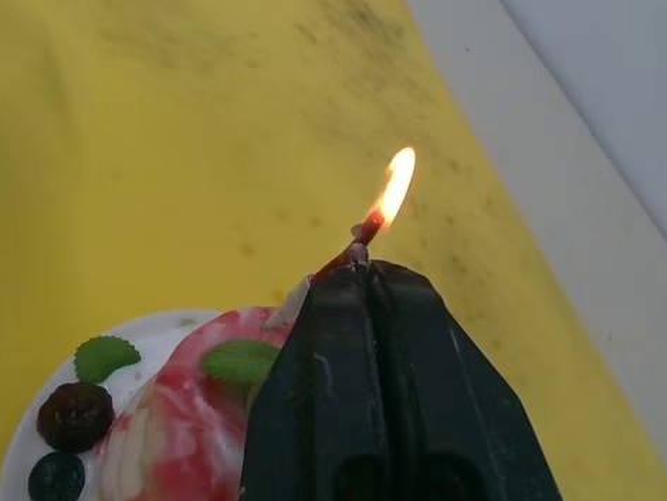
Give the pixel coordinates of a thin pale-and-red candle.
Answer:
[293, 300]

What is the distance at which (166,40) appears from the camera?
29.1 centimetres

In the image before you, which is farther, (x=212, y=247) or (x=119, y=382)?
(x=212, y=247)

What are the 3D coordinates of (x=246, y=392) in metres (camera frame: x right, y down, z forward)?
(-0.020, 0.032, 0.125)

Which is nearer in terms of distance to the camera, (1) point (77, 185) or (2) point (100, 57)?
(1) point (77, 185)

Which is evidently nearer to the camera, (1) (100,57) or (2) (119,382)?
(2) (119,382)

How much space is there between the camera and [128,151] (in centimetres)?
23.5

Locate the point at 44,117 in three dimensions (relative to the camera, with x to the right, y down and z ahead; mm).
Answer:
(-120, -55, 221)

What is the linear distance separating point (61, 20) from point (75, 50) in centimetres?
2.1

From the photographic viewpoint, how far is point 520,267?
0.360 m

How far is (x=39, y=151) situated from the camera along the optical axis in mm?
211

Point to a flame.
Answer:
[395, 186]

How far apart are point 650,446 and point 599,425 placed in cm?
4.4

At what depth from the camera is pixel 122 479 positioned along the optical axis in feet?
0.440

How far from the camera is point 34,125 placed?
21.6cm

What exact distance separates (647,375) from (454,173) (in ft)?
0.660

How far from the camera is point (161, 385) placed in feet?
0.429

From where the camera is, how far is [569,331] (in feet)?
1.153

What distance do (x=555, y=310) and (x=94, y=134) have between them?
0.288 m
